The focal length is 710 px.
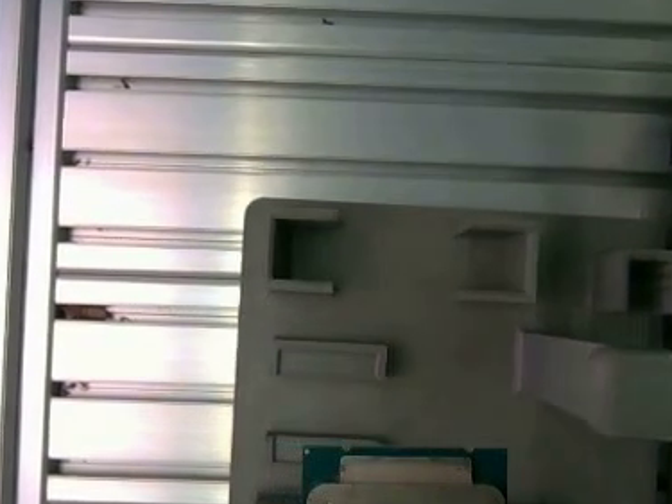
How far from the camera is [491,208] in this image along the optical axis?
0.368 meters

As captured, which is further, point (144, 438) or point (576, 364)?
point (144, 438)

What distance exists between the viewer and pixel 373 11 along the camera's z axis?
37.7 cm

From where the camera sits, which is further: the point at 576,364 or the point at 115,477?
the point at 115,477

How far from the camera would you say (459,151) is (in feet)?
1.217

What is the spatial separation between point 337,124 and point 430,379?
14.0 centimetres

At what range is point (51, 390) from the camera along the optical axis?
36.9cm

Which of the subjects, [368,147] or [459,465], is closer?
[459,465]

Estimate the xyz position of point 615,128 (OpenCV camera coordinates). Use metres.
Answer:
(0.148, -0.065, 0.371)

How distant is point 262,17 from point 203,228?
11.6cm

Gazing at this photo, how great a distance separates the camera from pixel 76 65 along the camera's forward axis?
0.376 meters

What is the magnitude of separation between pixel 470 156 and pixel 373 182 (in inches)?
2.07

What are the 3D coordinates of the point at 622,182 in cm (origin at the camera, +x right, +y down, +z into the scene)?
(15.2, -3.7, 37.0)

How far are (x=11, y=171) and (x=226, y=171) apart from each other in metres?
0.111

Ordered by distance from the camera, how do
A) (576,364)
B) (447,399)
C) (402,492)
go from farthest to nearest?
(447,399)
(576,364)
(402,492)

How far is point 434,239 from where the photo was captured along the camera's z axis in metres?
0.362

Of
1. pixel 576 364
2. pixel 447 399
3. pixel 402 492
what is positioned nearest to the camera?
pixel 402 492

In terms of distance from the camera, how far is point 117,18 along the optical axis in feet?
1.240

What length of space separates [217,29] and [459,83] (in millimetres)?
130

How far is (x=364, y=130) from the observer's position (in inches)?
14.67

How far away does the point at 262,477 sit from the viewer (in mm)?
354

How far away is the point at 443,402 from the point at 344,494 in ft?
0.724

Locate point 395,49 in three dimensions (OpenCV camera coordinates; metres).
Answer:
(0.031, -0.107, 0.375)
